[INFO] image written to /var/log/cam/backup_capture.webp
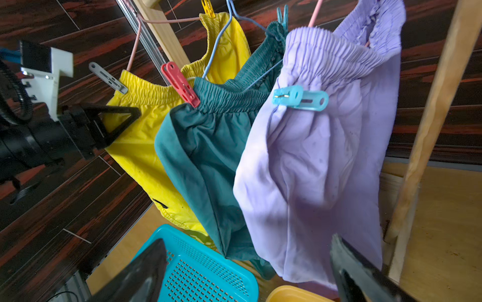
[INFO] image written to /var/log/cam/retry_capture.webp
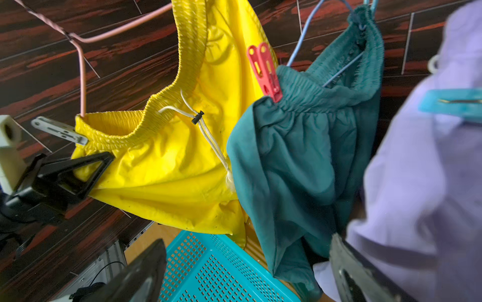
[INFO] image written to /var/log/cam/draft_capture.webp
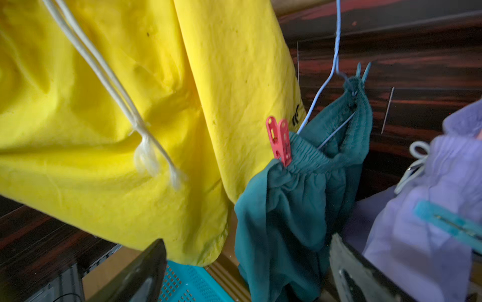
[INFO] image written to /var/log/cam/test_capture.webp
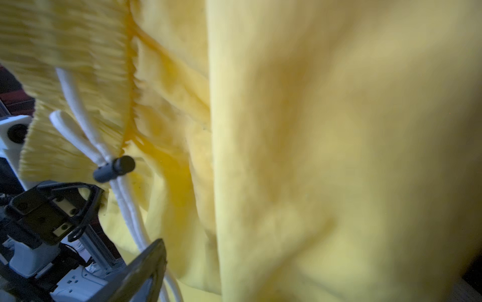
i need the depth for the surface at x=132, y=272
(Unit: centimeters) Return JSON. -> {"estimate_cm": 7.4}
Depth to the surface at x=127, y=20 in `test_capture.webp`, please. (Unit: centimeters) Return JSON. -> {"estimate_cm": 7.0}
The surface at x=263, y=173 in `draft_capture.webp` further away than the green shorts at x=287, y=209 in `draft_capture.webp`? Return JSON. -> {"estimate": false}
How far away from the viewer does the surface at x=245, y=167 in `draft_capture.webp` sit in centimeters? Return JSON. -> {"estimate_cm": 20.1}
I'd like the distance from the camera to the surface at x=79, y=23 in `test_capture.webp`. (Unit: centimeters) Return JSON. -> {"estimate_cm": 6.6}
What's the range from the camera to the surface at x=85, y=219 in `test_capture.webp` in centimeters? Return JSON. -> {"estimate_cm": 20.9}
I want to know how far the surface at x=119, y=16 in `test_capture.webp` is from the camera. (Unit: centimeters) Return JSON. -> {"estimate_cm": 6.8}
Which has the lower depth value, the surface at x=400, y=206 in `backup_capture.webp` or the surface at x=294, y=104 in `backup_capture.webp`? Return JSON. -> {"estimate": "surface at x=294, y=104 in `backup_capture.webp`"}
